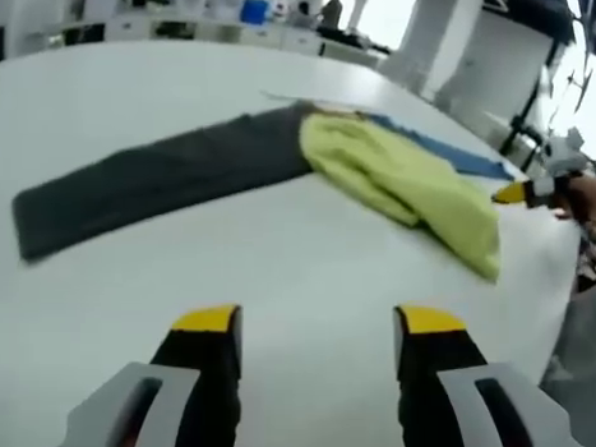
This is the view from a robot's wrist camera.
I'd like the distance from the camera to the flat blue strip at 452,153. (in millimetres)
about 503mm
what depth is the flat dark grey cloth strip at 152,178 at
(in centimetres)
about 22.9cm
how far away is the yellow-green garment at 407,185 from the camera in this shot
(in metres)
about 0.284m
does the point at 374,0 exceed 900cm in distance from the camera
no
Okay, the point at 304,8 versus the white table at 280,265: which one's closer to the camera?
the white table at 280,265
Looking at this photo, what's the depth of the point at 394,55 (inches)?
about 90.1in
